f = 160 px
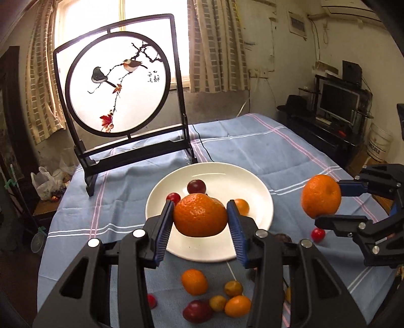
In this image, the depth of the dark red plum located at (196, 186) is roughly 32.9cm.
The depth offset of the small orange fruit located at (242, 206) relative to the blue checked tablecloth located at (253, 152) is -21.6cm.
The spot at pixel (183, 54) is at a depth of 90.8cm.
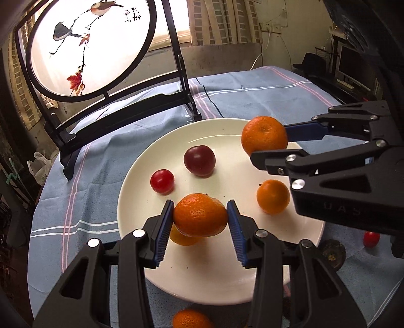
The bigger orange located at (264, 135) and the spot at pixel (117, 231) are 21.5cm apart.
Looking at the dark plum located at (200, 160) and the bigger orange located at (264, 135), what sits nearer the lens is the bigger orange.
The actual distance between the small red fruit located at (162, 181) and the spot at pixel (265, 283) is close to 16.5cm.
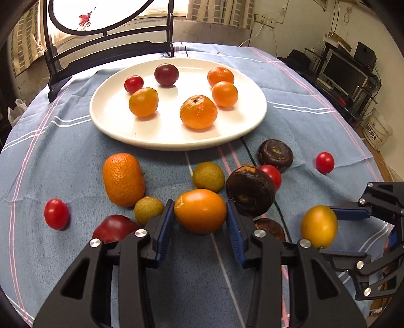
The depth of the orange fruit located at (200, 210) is 10.1cm.
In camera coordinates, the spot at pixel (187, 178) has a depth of 14.9cm.
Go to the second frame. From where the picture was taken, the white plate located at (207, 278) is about 12.5cm away.
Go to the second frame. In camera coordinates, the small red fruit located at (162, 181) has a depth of 19.0cm.
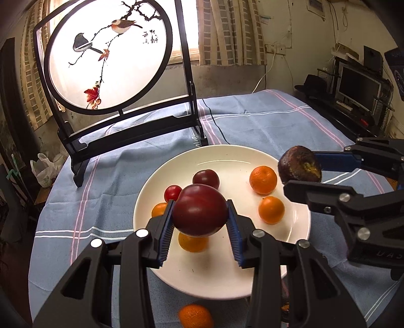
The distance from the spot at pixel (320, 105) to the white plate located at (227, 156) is 105.7cm.
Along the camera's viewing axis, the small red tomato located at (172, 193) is 22.6cm out.
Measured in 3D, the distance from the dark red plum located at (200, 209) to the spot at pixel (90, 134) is 57.8cm.
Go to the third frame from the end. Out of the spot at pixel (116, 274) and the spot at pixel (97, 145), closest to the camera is the spot at pixel (116, 274).
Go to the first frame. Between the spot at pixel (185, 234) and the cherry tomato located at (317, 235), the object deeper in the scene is the cherry tomato located at (317, 235).
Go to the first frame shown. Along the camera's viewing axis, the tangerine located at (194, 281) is 17.2cm out.
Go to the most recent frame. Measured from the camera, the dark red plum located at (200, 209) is 9.3cm away.
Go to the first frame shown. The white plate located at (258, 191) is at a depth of 32.3cm.
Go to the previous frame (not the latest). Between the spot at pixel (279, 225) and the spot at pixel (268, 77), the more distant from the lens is the spot at pixel (268, 77).
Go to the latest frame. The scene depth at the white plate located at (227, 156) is 29.1cm.
